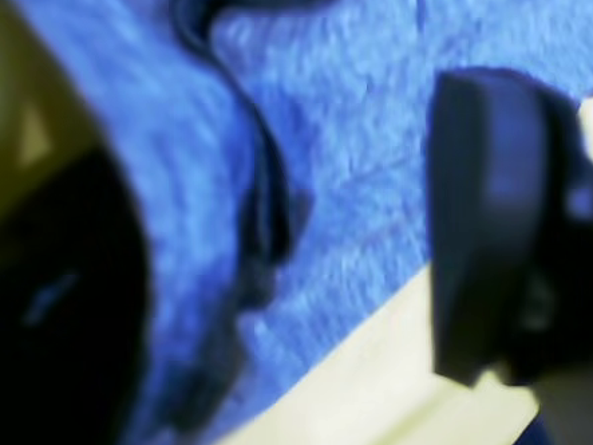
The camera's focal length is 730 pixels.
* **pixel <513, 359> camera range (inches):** 3.7
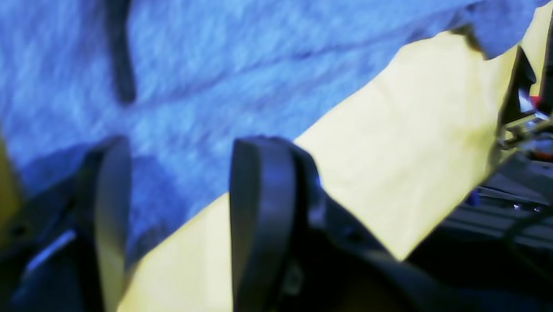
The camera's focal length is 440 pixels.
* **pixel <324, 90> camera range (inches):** 8.0
